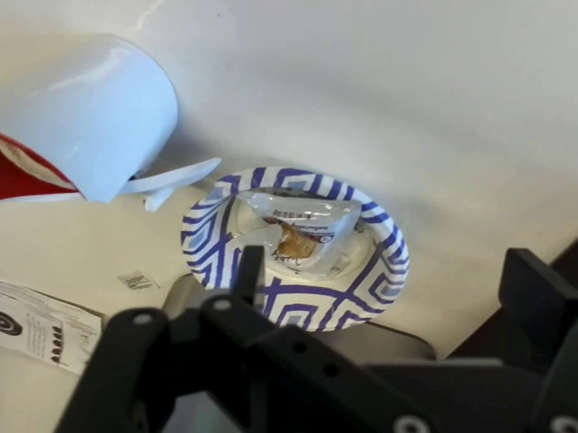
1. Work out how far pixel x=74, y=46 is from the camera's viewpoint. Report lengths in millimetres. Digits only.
242
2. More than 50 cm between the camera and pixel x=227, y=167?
No
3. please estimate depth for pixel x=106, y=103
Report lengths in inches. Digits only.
8.2
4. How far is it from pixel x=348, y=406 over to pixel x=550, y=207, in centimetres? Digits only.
25.0
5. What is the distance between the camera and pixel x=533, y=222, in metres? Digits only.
0.279
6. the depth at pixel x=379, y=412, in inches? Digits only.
2.8
